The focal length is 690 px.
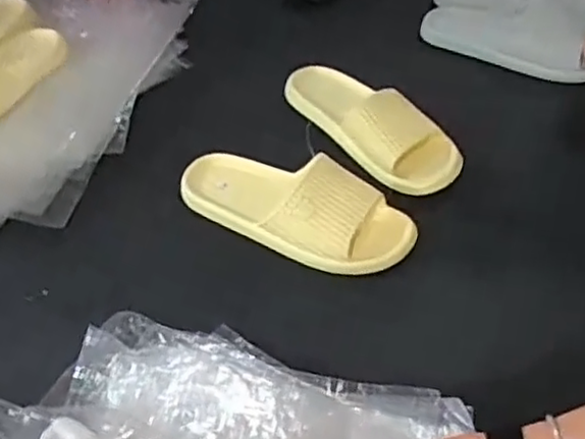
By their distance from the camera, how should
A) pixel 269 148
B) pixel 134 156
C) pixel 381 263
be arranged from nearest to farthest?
1. pixel 381 263
2. pixel 134 156
3. pixel 269 148

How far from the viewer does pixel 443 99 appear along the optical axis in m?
1.034

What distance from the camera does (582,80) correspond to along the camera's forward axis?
0.935 metres

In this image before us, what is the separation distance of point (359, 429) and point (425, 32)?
0.696 metres

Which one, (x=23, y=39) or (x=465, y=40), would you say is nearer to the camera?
(x=23, y=39)

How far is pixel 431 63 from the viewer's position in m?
1.024

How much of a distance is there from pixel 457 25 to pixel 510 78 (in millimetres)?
116

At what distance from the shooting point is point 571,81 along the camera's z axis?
944mm

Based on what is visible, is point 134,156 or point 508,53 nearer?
point 134,156

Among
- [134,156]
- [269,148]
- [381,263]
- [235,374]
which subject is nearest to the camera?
[235,374]

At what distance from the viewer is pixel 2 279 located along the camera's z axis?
28.93 inches

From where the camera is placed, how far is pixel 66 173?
79.1 cm

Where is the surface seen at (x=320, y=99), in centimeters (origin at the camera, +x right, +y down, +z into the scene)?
(3.7, -15.7, 90.0)

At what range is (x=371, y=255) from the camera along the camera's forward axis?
2.355 feet

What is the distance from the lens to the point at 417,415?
0.544 m

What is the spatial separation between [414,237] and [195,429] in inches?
12.50

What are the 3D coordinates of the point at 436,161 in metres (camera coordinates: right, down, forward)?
(0.171, -0.069, 0.817)

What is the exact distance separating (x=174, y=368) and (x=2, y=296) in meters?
0.266

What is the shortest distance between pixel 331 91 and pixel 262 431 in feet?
1.605

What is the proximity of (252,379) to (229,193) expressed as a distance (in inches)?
11.12

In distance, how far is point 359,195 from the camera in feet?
2.453

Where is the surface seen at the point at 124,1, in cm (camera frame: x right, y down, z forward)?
(-24.8, -32.4, 102.5)

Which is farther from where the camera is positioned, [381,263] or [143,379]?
[381,263]
